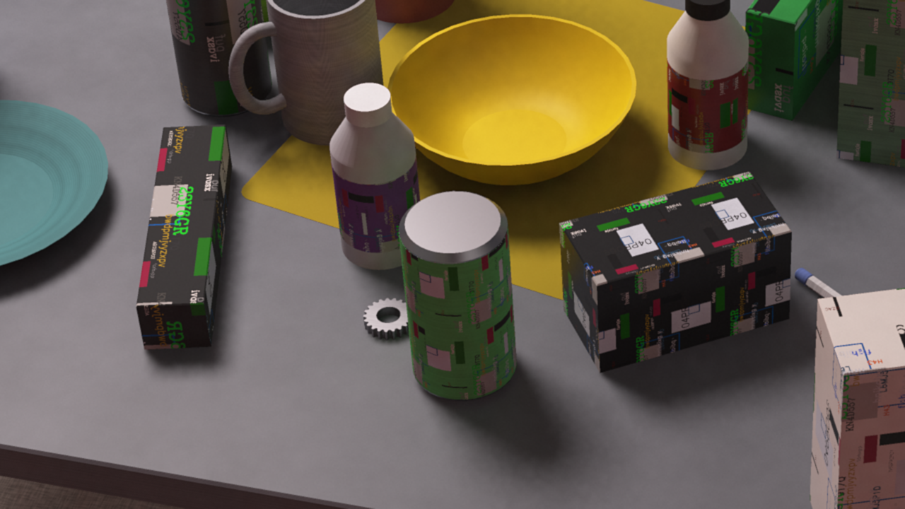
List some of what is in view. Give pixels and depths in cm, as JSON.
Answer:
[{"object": "gear", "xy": [383, 311], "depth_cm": 166.0}, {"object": "box", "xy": [675, 271], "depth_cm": 157.5}]

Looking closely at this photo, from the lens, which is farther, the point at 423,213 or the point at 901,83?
the point at 901,83

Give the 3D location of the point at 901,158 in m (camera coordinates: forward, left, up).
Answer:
(1.739, -0.306, 0.066)

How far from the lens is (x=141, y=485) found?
62.18 inches

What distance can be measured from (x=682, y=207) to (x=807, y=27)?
0.726ft

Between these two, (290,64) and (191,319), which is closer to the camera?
(191,319)

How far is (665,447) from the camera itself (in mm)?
1556

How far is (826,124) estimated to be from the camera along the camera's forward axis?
1785 mm

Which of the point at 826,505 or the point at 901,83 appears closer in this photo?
the point at 826,505

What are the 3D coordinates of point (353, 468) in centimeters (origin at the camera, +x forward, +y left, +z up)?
(156.0, 6.0, -13.1)

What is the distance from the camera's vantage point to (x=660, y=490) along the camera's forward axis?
1.529 m

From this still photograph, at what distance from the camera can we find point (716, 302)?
160.4 centimetres

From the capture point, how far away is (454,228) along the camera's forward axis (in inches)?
60.47

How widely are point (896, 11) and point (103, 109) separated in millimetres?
577

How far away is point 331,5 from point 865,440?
0.588m

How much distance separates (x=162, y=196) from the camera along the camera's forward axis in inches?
67.34

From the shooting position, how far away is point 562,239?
1611 mm

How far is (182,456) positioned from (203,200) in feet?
0.673
